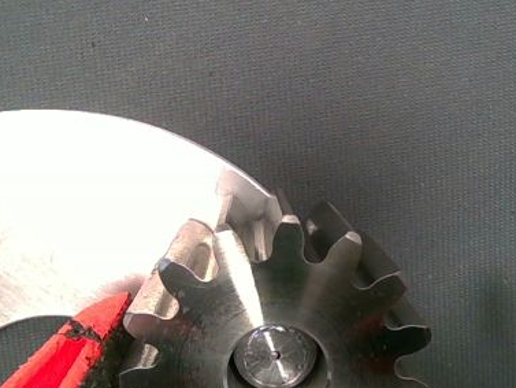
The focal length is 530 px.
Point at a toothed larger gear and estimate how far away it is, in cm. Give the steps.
Position in the image: (275, 364)
Endpoints: (121, 376), (426, 342)
Span in pixels = √((426 − 121)² + (376 − 342)²) = 307 px
Real span ≈ 4.7 cm
Depth = focal length × real span / span in pixels = 530 × 4.7 / 307 = 8.1 cm
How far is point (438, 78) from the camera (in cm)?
12.1
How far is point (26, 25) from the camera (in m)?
0.110
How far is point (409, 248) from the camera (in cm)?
12.4
